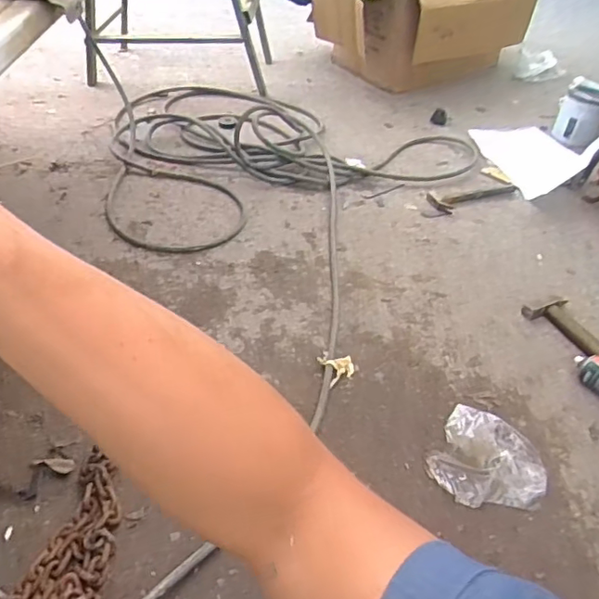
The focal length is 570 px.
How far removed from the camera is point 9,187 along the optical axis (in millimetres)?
1730

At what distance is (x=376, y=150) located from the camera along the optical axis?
192.5 centimetres

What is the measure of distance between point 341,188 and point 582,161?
0.705m

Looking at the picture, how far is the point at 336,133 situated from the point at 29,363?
1.915m

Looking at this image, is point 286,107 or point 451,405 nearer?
point 451,405

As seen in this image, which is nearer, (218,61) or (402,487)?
(402,487)

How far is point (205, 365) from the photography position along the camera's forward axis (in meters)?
0.269

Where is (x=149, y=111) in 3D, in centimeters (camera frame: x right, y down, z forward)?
(-53.6, -67.2, 205.1)

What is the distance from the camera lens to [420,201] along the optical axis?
1697 millimetres

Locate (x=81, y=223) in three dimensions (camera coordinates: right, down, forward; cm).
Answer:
(-62.2, -21.8, 163.4)

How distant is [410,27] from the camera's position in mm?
2025

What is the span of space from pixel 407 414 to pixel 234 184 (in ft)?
3.073

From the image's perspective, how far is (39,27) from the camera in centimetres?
67.1

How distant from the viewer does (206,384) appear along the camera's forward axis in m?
0.266

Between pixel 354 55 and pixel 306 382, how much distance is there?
1.471m

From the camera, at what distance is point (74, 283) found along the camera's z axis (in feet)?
0.773

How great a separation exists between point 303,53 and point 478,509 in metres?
2.059

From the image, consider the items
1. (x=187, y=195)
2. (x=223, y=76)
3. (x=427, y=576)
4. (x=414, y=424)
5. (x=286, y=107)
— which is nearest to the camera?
(x=427, y=576)

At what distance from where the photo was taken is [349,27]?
6.936 feet

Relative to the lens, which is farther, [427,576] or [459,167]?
[459,167]

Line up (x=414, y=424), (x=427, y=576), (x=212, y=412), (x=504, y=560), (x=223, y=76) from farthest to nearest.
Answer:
(x=223, y=76), (x=414, y=424), (x=504, y=560), (x=212, y=412), (x=427, y=576)

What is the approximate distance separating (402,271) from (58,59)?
1.896 meters

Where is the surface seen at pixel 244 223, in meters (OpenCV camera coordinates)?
(-0.160, -0.221, 1.658)
